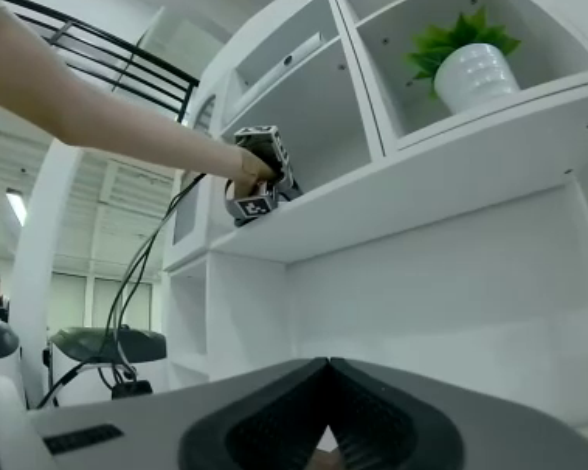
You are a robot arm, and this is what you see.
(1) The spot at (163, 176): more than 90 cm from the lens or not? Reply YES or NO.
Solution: YES
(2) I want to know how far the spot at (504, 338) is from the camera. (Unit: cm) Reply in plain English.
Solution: Roughly 26.8 cm from the viewpoint.
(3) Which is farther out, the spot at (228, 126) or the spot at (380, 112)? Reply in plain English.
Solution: I think the spot at (228, 126).
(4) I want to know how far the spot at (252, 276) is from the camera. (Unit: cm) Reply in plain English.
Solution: About 55.2 cm.
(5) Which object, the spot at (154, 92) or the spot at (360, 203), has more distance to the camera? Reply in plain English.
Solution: The spot at (154, 92) is the farther one.
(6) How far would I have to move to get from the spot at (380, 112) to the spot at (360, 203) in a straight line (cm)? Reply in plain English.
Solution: I get 12.9 cm.
